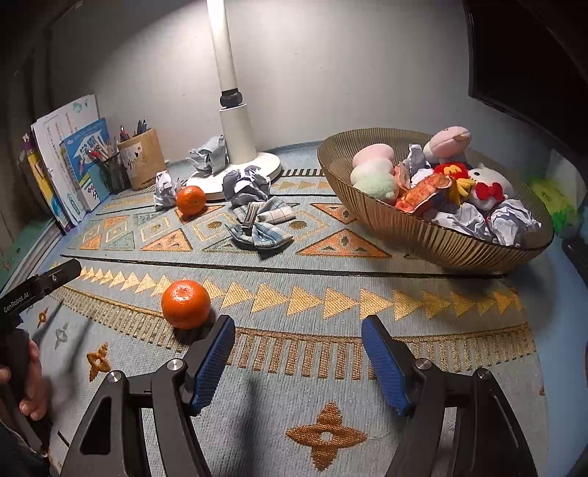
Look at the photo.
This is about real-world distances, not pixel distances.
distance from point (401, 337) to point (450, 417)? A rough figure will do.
71 millimeters
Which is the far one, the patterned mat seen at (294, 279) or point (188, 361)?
the patterned mat seen at (294, 279)
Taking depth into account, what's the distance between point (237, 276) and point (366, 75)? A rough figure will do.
383 millimeters
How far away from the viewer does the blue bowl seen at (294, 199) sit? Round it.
not in this picture
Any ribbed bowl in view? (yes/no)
yes
